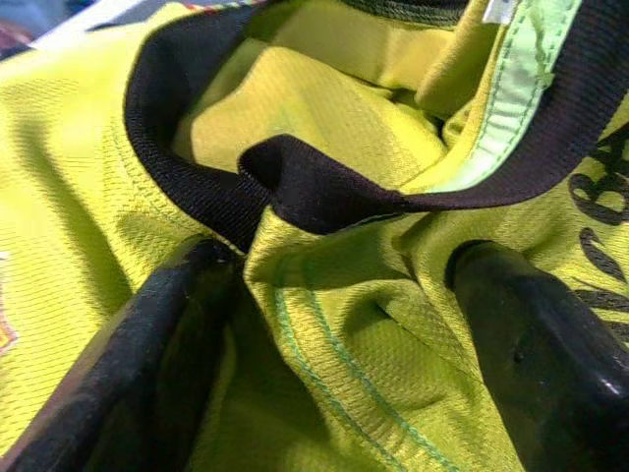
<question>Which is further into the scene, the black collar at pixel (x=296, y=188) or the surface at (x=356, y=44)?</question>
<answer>surface at (x=356, y=44)</answer>
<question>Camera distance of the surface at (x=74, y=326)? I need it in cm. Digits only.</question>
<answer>8.1</answer>
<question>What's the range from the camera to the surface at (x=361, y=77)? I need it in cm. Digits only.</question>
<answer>11.1</answer>
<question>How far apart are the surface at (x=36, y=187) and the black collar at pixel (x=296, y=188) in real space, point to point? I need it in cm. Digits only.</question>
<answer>6.7</answer>
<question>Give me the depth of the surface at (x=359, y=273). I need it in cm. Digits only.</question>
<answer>9.3</answer>
